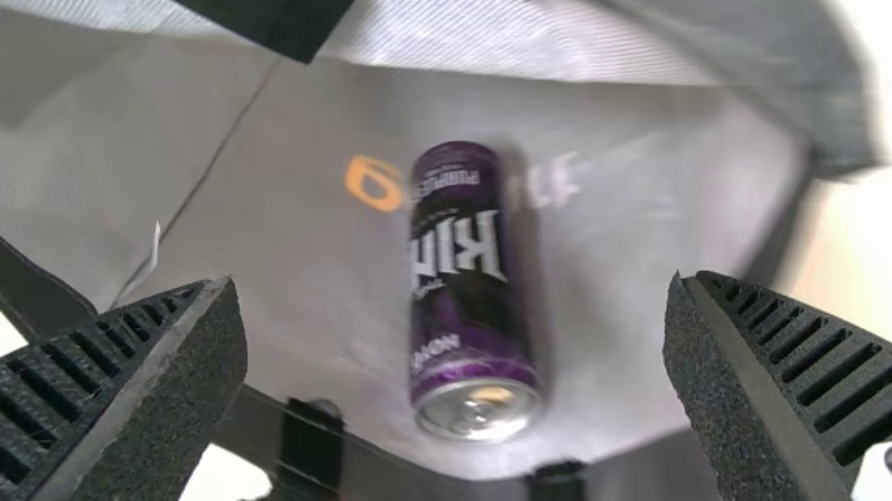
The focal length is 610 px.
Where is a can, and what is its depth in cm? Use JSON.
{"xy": [475, 386], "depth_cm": 24.5}
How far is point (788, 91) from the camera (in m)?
0.12
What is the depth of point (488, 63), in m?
0.17
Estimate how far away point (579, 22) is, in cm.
15.6
